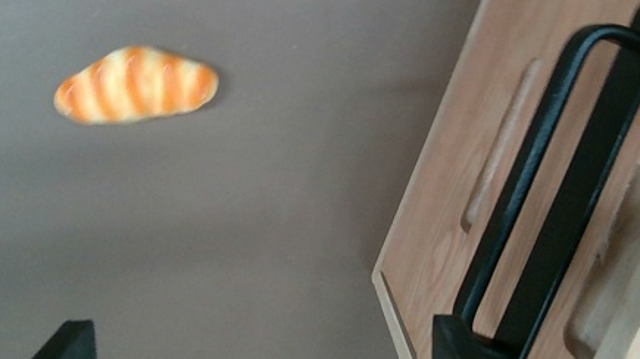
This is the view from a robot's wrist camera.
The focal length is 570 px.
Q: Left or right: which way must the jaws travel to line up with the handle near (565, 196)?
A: Right for the handle near (565, 196).
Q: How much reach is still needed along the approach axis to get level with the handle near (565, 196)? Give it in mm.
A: 113 millimetres in the pointing direction.
